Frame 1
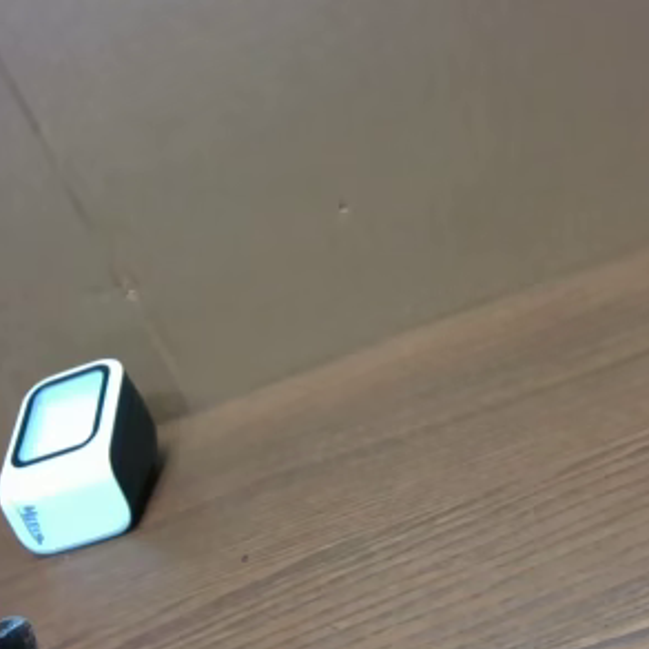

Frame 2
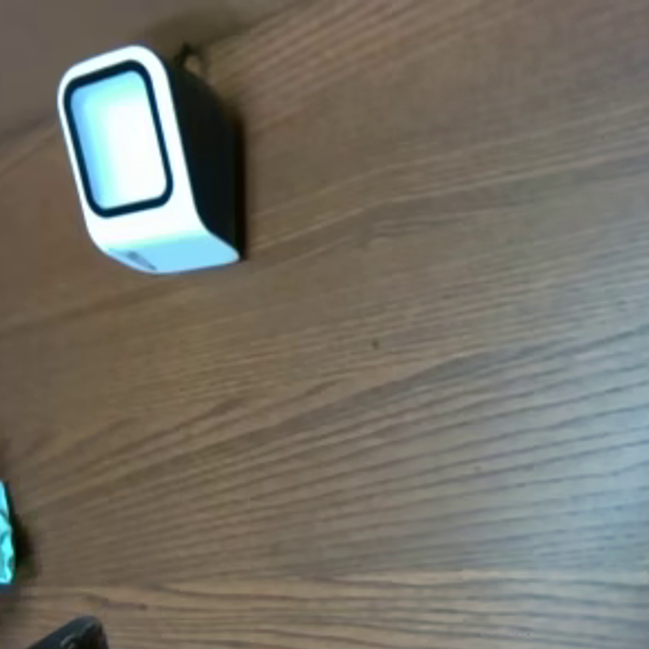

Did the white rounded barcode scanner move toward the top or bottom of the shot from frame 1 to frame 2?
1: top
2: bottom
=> 1
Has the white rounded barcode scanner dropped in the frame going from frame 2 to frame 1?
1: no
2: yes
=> 2
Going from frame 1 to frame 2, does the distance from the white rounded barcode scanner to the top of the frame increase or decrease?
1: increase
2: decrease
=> 2
